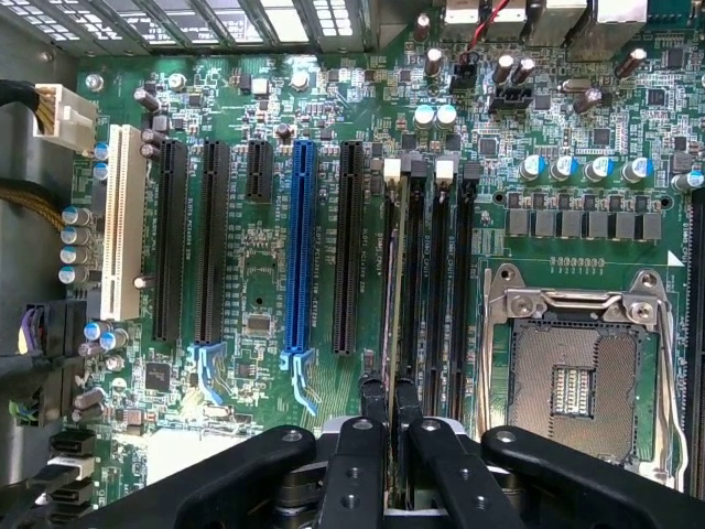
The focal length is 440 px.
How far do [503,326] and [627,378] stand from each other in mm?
53

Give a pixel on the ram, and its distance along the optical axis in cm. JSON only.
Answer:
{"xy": [391, 277], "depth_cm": 18.6}

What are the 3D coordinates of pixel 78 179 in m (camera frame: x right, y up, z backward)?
(-0.130, 0.043, -0.205)

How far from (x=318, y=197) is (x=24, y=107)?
0.134 metres

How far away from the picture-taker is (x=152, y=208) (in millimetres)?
201

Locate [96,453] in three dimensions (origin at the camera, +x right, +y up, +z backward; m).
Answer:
(-0.121, -0.087, -0.204)

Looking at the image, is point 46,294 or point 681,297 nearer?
point 681,297

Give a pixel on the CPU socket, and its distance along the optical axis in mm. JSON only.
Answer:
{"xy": [573, 376], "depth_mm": 177}

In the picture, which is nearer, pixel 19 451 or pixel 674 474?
pixel 674 474

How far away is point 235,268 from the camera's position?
0.197 metres

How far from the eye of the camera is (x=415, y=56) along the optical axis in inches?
7.41

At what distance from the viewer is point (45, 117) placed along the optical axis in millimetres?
176

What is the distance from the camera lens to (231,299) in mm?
197

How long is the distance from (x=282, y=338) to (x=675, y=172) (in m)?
0.179

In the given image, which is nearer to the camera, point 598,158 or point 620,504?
point 620,504

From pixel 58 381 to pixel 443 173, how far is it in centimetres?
18.7

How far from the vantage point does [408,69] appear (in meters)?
0.189

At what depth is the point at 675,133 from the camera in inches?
6.91

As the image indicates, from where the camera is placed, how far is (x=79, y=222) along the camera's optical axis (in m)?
0.198
